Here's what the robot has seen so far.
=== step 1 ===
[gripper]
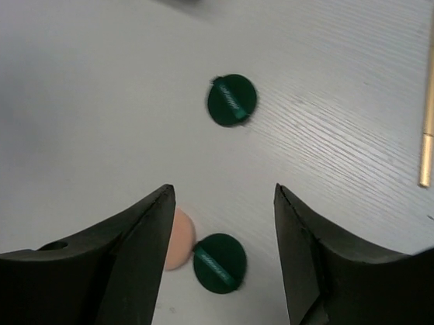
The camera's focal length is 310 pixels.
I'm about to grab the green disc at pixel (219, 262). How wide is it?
0.050 metres
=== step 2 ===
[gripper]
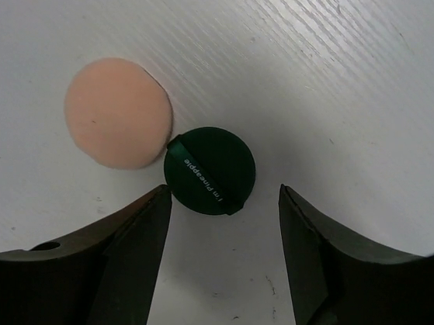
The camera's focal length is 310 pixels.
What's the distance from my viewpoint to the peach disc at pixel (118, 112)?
0.162 metres
